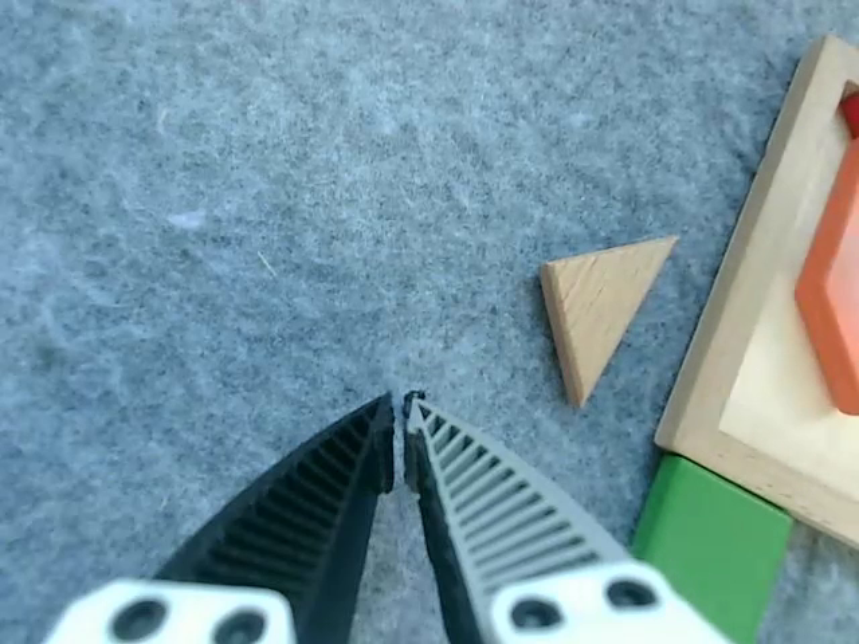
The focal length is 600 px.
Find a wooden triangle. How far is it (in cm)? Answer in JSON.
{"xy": [595, 291], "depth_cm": 14.0}
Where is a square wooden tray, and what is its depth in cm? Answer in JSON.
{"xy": [749, 412], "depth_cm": 15.1}
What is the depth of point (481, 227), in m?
0.145
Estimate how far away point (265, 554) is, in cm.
8.5
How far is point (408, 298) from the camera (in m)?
0.140
